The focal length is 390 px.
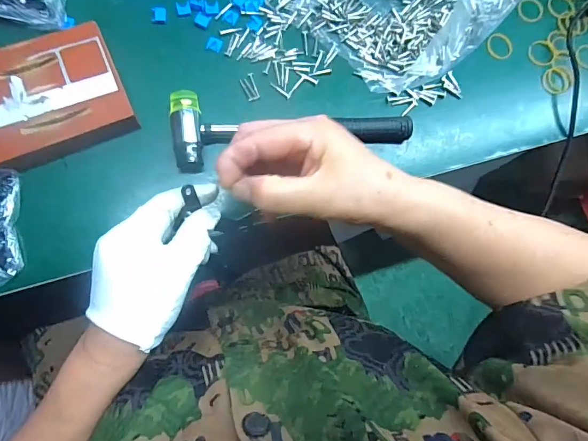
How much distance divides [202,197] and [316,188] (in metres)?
0.098

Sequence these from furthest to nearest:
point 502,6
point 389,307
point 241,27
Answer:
1. point 389,307
2. point 502,6
3. point 241,27

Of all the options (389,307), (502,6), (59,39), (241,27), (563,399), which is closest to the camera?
(563,399)

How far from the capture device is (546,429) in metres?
0.214

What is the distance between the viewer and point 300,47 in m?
0.414

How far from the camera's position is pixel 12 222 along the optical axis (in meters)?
0.339

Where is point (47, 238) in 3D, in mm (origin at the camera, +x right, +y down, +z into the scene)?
(-231, 17, 350)

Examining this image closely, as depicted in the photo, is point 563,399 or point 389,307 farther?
point 389,307

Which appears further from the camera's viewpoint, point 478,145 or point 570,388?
point 478,145

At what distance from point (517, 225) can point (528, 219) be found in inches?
0.53

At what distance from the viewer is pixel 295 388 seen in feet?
0.846

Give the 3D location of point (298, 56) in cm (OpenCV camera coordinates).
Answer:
(0.4, -17.6, 41.2)

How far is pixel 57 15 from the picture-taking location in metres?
0.362

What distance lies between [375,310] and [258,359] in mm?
957

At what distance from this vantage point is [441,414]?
0.772ft

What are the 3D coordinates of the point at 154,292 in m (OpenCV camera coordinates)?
(-0.101, 0.052, 0.276)

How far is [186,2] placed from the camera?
0.395 meters

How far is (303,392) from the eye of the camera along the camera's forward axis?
0.252 metres

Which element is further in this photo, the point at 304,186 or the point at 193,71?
the point at 193,71

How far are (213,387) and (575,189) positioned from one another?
1231 millimetres

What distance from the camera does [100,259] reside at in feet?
0.879

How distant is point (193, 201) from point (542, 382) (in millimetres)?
258

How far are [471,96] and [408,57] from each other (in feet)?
0.277
